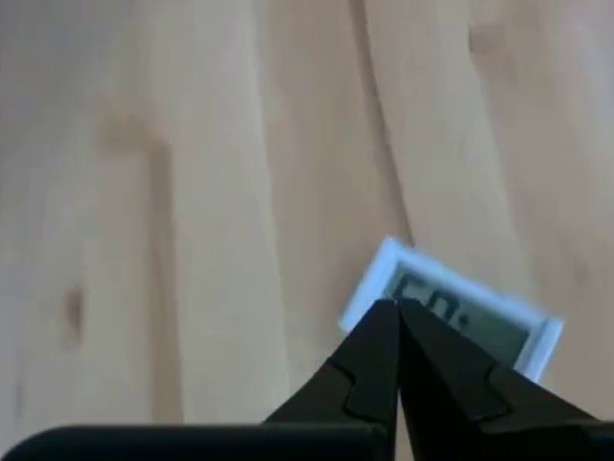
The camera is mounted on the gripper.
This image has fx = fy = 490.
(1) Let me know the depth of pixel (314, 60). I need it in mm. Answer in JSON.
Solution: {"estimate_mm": 204}
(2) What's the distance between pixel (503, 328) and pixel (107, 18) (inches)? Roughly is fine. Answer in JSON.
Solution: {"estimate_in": 9}
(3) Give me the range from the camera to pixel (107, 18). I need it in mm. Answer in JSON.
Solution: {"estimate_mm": 250}
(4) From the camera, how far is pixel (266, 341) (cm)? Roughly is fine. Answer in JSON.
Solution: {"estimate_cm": 18}
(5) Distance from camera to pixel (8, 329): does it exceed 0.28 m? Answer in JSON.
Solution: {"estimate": false}
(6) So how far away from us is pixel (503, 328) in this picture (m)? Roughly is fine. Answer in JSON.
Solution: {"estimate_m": 0.14}
